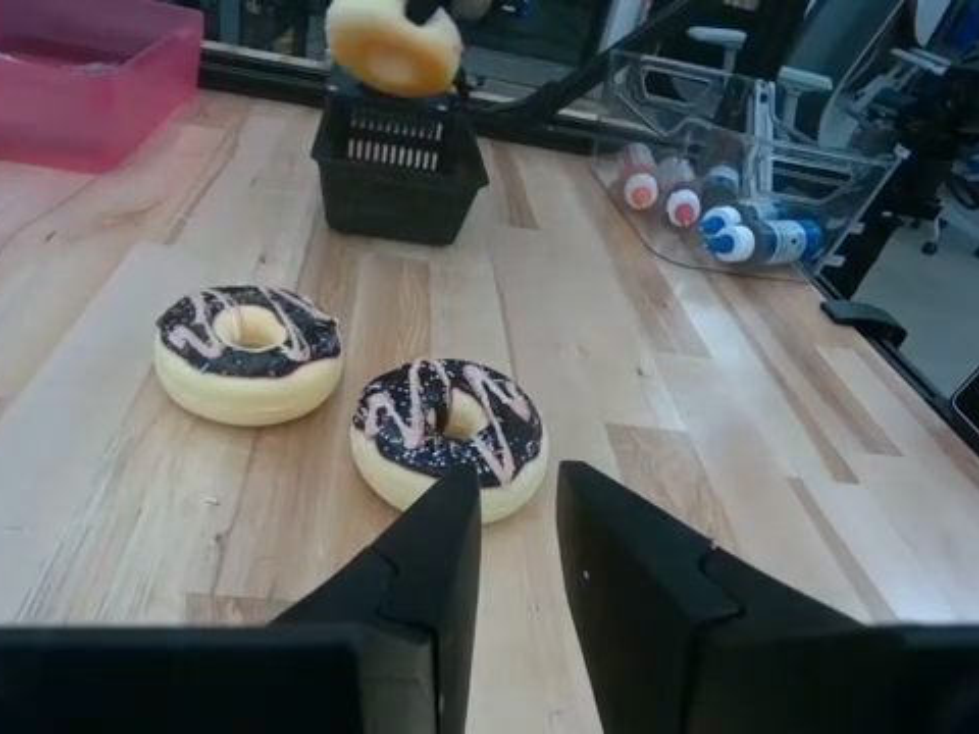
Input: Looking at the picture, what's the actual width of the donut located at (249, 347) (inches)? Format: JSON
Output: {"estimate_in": 3.0}
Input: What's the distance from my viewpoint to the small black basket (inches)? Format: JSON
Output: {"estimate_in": 21.6}
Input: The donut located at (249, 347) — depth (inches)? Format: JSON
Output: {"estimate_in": 11.7}
